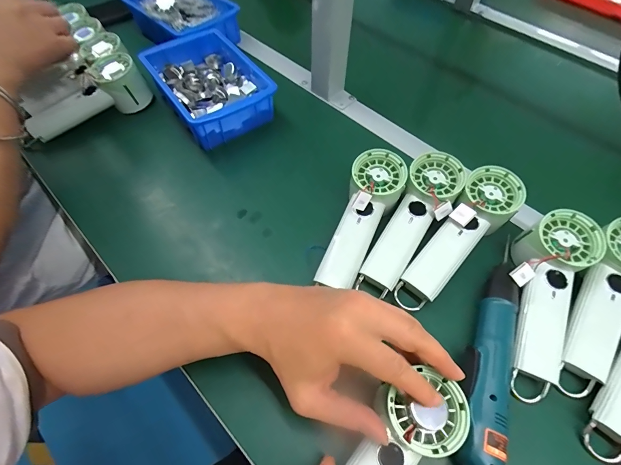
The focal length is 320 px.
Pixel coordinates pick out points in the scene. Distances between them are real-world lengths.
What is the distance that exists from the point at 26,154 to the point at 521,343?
662 mm

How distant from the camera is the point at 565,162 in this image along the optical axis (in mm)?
1155

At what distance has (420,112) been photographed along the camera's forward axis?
0.985 m

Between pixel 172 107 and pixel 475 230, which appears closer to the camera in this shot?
pixel 475 230

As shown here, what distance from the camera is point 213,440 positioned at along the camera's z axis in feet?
2.120

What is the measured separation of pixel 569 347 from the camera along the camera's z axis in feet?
1.040

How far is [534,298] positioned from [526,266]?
33mm

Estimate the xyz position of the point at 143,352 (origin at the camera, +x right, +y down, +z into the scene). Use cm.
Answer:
(-14.4, 10.4, 28.0)

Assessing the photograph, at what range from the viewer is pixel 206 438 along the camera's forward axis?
2.107 ft

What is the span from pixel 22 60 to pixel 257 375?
47.8 cm

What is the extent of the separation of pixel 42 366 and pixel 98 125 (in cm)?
37.0

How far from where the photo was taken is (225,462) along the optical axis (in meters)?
0.433

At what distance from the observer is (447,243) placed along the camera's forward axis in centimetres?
35.9

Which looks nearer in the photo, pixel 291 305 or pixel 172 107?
pixel 291 305

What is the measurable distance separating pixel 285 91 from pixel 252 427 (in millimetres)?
528

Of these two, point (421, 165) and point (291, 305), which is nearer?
point (291, 305)

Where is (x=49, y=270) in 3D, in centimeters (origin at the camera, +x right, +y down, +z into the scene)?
(-47.9, 7.0, 59.6)

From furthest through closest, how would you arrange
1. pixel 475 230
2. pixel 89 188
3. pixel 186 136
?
pixel 186 136, pixel 89 188, pixel 475 230

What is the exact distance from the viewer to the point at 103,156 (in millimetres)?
470

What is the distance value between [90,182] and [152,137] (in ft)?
0.360

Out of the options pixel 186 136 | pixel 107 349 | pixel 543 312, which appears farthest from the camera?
pixel 186 136

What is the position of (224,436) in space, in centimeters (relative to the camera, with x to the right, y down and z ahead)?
(-17.4, 41.4, 65.5)

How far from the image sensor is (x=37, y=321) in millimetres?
293
